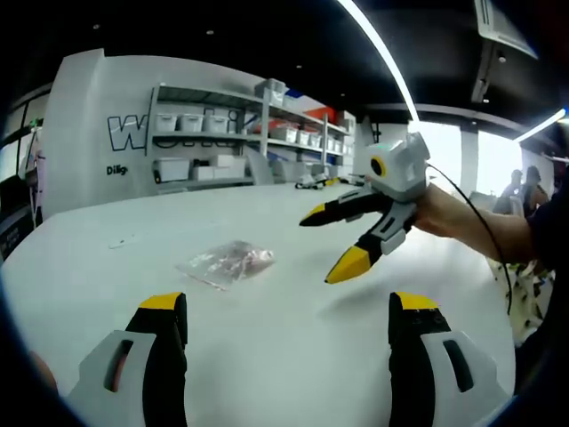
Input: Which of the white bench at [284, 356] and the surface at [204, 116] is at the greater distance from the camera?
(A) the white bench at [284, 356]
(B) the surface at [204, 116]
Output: B
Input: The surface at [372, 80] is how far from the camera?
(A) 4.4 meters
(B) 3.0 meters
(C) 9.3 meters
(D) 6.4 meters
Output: B
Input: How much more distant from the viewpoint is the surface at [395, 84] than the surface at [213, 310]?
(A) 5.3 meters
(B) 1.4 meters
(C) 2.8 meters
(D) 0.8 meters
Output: C
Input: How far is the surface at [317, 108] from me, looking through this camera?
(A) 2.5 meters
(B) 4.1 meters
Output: B
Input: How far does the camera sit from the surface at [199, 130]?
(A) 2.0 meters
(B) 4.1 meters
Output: A
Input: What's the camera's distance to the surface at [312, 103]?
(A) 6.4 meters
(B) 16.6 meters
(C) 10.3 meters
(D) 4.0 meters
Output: D
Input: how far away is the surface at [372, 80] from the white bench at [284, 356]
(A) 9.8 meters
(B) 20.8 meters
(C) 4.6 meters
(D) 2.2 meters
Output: C
